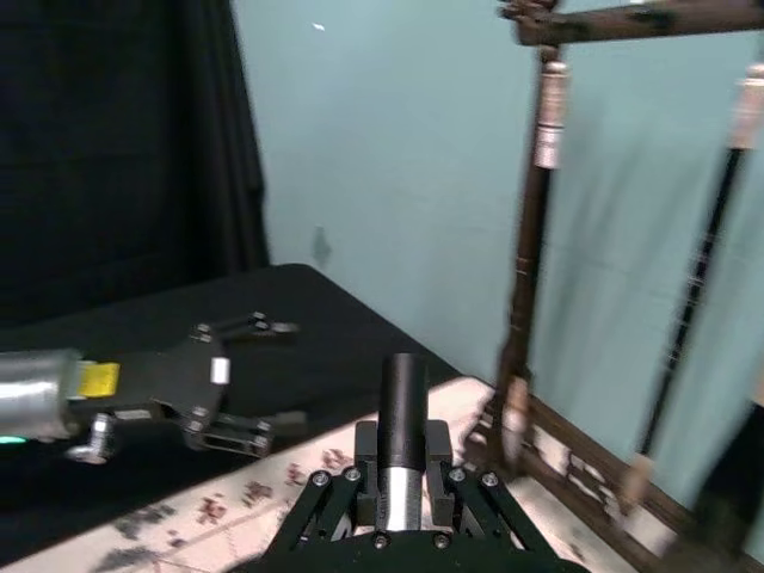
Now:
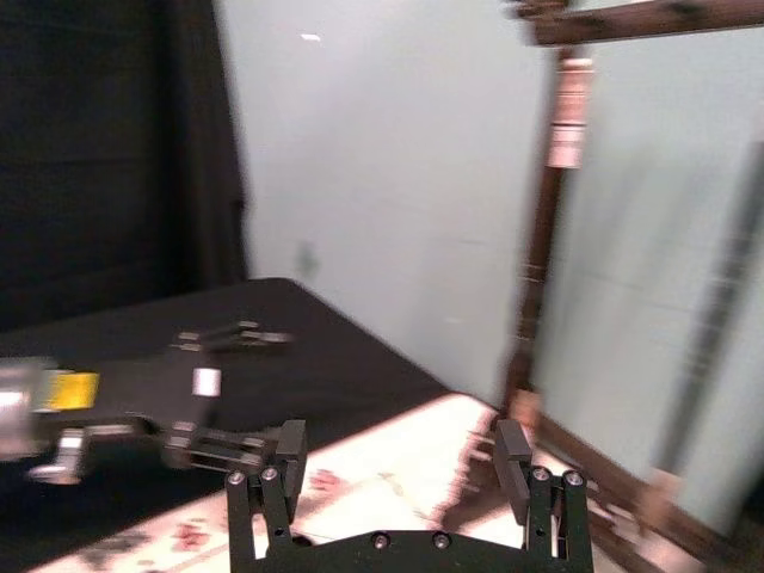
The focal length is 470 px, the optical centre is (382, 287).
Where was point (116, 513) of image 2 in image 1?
[143, 490]
